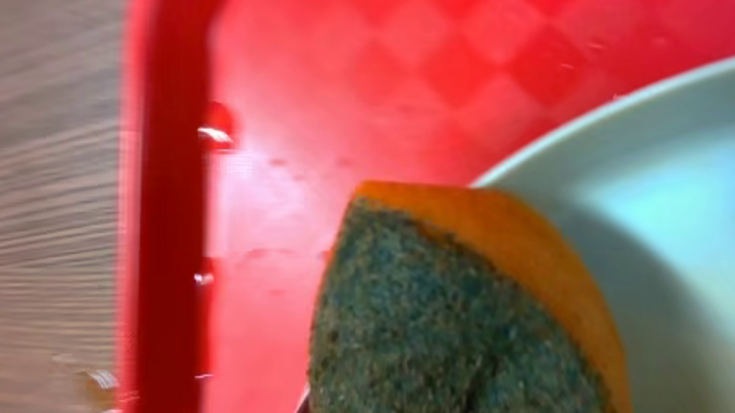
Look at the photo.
pixel (721, 127) z distance from camera (metres): 0.084
depth reading for pixel (656, 294) (metres): 0.088
distance camera to pixel (187, 34) (metres): 0.123
closest to lens, pixel (637, 111) or pixel (53, 155): pixel (637, 111)
depth reading for pixel (383, 404) (metres): 0.064
estimated depth of pixel (568, 373) (metres): 0.070
pixel (383, 404)–pixel (637, 111) distance (metres): 0.063
